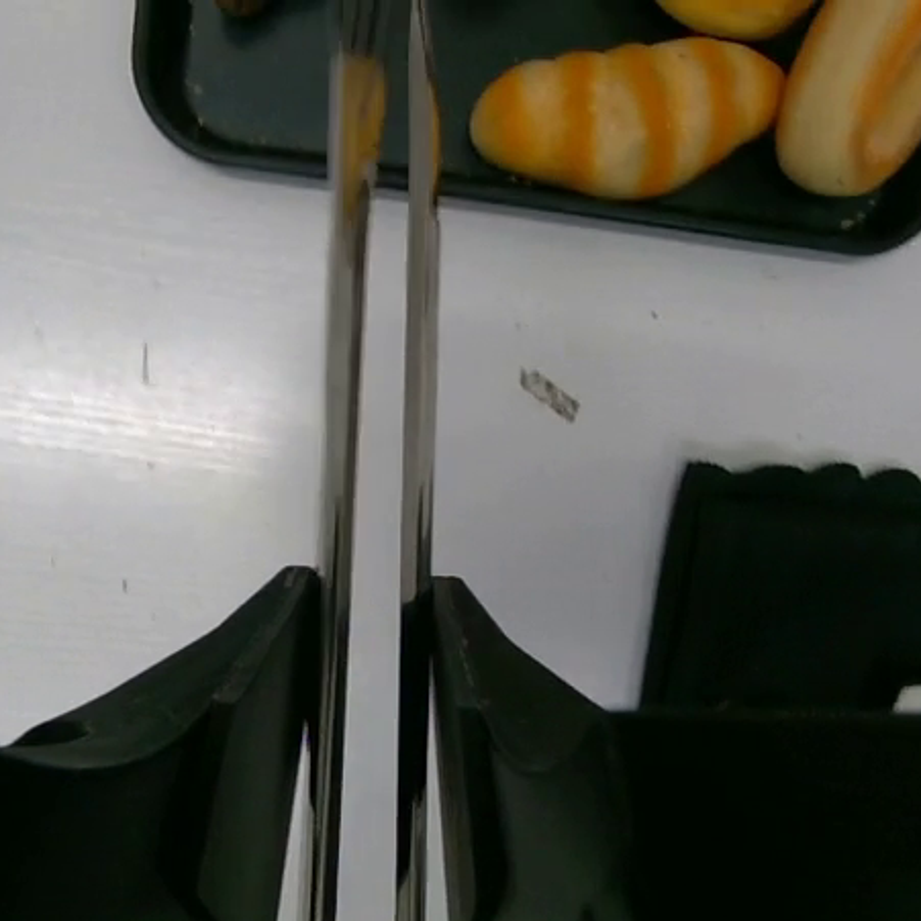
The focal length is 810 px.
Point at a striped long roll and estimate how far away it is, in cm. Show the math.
Position in the image: (625, 113)
Endpoints: (470, 138), (777, 107)
Apparent span = √((777 − 470)² + (138 − 107)²) = 309 px
Physical span ≈ 12.6 cm
Distance = focal length × physical span ÷ apparent span = 810 × 12.6 ÷ 309 = 33.0 cm
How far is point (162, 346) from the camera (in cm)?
33.8
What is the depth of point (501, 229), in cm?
34.7
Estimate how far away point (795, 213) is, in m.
0.355
